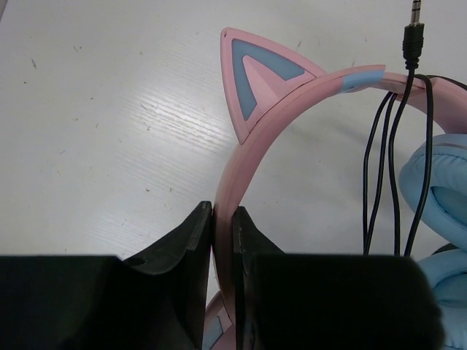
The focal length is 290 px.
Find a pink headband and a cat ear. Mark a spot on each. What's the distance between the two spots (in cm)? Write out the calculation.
Pink headband: at (282, 98), depth ≈ 13.1 cm
Cat ear: at (261, 71), depth ≈ 13.0 cm
Offset in the image plane ≈ 1.6 cm
Depth offset = 13.1 - 13.0 = 0.1 cm
Total distance = sqrt(offset in the image plane^2 + depth offset^2) = sqrt(1.6^2 + 0.1^2) = 1.6 cm
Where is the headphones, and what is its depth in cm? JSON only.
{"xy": [273, 84], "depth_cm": 13.1}
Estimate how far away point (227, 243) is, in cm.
12.9
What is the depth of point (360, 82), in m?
0.136
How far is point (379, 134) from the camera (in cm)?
32.1
